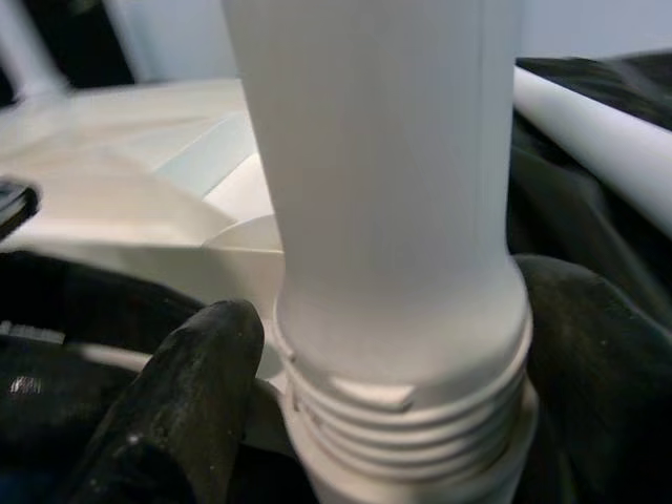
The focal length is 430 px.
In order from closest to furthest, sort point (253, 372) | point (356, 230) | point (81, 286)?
point (356, 230)
point (253, 372)
point (81, 286)

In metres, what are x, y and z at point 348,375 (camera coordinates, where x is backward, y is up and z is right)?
(-0.063, -0.019, 0.002)

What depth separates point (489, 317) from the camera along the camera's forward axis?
0.209 feet

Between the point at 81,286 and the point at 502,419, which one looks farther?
the point at 81,286

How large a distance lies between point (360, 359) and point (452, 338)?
14 millimetres

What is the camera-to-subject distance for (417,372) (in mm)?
61

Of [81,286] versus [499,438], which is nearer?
[499,438]

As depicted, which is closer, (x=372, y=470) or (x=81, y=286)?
(x=372, y=470)

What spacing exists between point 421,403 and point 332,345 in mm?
16

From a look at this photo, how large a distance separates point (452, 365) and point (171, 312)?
0.081 meters

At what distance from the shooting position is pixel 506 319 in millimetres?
66

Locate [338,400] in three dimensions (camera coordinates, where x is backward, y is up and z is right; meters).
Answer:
(-0.065, -0.024, 0.000)

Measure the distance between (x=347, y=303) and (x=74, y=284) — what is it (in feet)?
0.306

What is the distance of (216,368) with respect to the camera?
0.225 feet

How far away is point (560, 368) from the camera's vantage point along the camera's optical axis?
0.065 metres

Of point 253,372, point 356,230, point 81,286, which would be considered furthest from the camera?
point 81,286

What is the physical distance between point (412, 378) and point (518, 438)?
0.95 inches

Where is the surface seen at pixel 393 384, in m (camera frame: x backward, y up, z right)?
(-0.062, -0.020, 0.008)

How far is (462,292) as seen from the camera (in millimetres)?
60

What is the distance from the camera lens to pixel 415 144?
0.053 m

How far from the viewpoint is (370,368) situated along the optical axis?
0.203ft

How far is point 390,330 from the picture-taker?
0.060 metres
